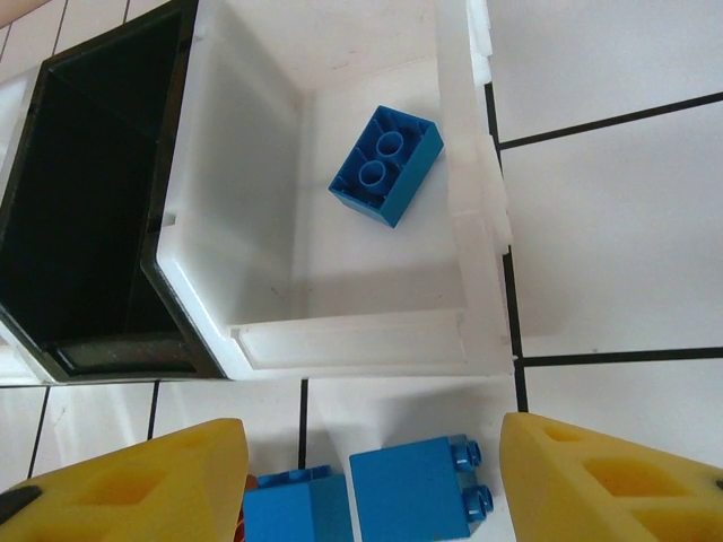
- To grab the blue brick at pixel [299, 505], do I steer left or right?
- The side of the gripper that the blue brick at pixel [299, 505] is on is the left.
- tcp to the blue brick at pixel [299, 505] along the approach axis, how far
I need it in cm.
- The axial distance from the jaws to the blue brick at pixel [299, 505] is 4.3 cm.
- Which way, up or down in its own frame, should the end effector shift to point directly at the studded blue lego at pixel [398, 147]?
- To aim directly at the studded blue lego at pixel [398, 147], the end effector must shift, in its own frame, up.
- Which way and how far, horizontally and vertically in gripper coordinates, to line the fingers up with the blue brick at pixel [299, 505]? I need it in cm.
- Aligning the claw with the blue brick at pixel [299, 505] in the gripper's own frame takes 2.5 cm left and 8.0 cm down.
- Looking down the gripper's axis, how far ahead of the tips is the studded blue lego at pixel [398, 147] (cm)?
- Projected onto the approach axis, the distance from the fingertips to the studded blue lego at pixel [398, 147] comes to 15.0 cm.
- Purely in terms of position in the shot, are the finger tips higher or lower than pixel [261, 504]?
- In the shot, the finger tips appear higher than pixel [261, 504].
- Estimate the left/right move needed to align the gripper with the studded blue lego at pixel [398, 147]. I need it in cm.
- The left/right gap between the gripper fingers and the studded blue lego at pixel [398, 147] measures 1.5 cm right.
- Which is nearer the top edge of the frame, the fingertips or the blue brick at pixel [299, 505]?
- The fingertips are nearer the top of the frame than the blue brick at pixel [299, 505].
